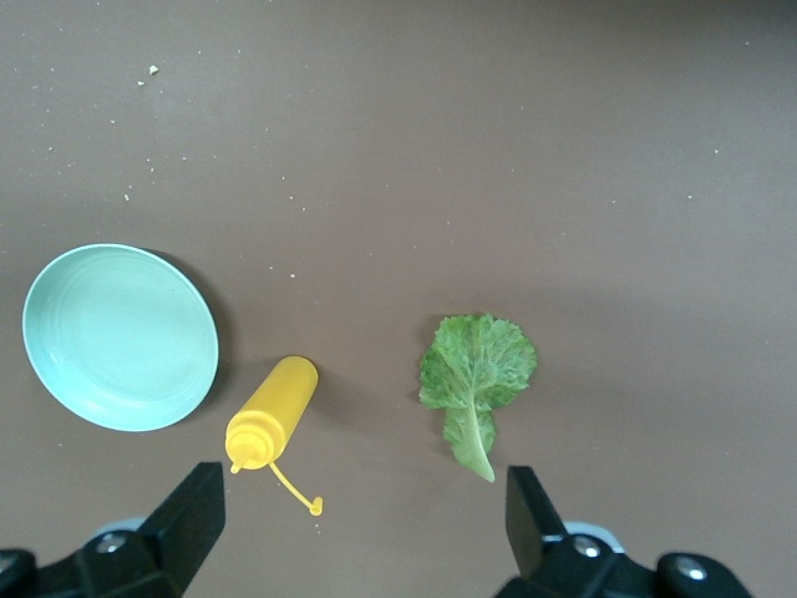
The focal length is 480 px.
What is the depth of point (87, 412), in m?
0.50
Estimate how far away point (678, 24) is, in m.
0.41
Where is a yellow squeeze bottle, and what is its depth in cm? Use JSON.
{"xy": [262, 429], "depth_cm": 35.3}
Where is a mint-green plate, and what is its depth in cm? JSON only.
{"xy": [120, 335], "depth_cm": 50.0}
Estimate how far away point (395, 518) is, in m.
0.55
